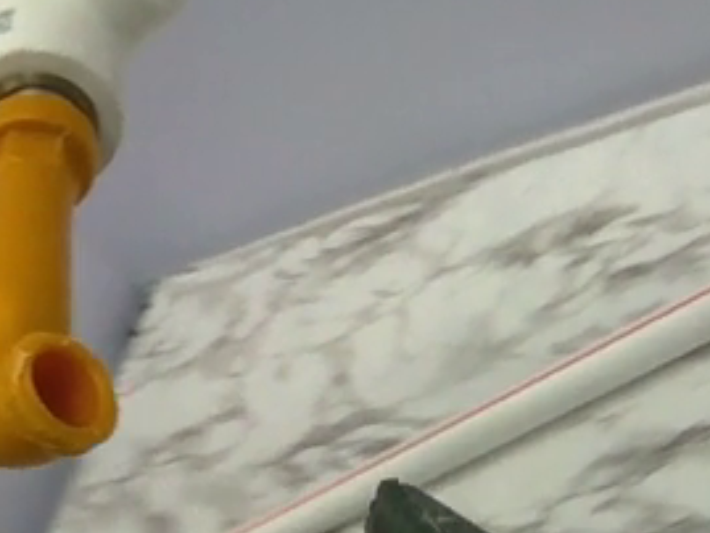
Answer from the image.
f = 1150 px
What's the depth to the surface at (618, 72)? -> 29.8 in
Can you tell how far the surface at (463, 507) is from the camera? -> 24.8 in
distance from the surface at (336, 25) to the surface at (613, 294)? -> 9.9 in
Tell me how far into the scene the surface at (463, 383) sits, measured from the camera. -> 27.3 in
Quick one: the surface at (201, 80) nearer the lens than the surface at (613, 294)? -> Nope
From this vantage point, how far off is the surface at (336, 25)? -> 30.5 in
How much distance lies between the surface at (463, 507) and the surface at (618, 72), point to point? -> 11.6 in
